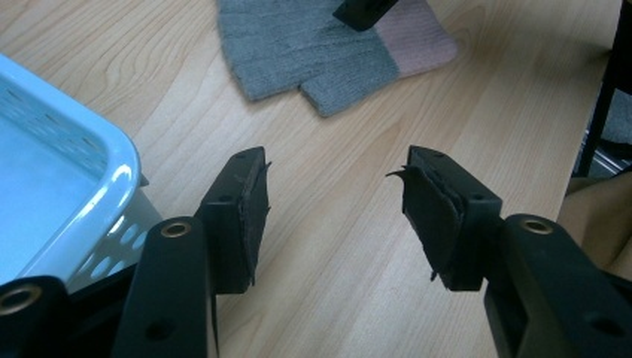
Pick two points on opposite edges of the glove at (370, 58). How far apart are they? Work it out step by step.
Actual span ≈ 16.6 cm
Opposite edges: (225, 58), (452, 58)
Span in pixels = 452 − 225 = 227 px
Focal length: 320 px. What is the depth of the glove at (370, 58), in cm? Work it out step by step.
Distance = focal length × actual span / span in pixels = 320 × 16.6 / 227 = 23.4 cm
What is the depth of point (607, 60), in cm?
28.1
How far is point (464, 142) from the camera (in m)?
0.222
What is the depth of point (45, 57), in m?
0.190
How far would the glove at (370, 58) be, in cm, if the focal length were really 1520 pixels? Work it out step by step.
Distance = focal length × actual span / span in pixels = 1520 × 16.6 / 227 = 111.2 cm
